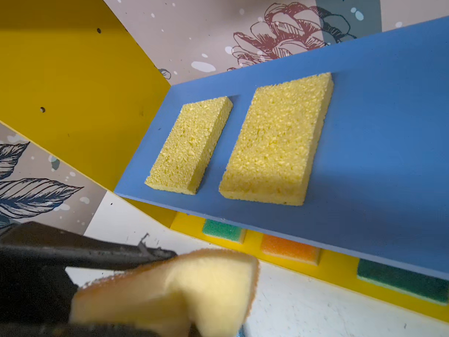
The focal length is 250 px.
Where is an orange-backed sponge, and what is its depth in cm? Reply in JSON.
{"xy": [277, 247], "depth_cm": 31.1}
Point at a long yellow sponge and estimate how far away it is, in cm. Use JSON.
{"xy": [267, 174], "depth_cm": 21.0}
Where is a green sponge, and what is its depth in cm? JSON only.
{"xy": [429, 288], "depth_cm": 21.7}
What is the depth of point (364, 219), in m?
0.17
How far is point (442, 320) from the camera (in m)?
0.22
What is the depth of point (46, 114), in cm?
30.1
